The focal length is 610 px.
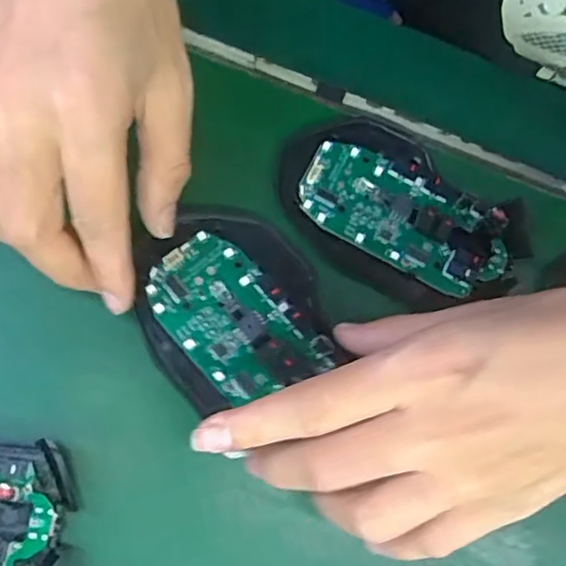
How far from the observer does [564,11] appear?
0.794ft

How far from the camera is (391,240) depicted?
27.0 centimetres

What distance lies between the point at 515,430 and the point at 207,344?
0.119 m

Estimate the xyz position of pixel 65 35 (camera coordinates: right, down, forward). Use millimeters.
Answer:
(-66, -75, 184)

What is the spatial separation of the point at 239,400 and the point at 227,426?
34 millimetres

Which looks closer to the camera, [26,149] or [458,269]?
[26,149]

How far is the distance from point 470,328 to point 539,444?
0.041 m

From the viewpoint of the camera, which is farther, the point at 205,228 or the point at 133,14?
the point at 205,228

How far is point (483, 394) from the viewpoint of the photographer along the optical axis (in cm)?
18.7

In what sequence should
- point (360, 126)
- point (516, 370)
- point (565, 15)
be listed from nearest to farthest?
point (516, 370)
point (565, 15)
point (360, 126)

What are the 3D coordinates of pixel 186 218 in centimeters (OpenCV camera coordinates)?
(-4.1, -2.7, 25.9)

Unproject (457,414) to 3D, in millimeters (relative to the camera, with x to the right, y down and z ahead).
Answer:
(54, 41, 188)

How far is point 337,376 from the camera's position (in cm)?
20.3

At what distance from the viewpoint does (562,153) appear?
1.059ft

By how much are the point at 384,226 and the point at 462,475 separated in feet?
0.389

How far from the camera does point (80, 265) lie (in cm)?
22.3

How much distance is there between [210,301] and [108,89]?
9.3 centimetres

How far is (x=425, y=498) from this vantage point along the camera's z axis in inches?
7.65

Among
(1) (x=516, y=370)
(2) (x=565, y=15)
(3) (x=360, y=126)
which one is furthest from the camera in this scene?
(3) (x=360, y=126)

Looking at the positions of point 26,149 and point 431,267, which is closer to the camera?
point 26,149

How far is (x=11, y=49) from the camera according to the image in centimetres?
18.9

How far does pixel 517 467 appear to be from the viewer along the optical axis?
19.1cm

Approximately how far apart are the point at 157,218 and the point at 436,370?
118 mm
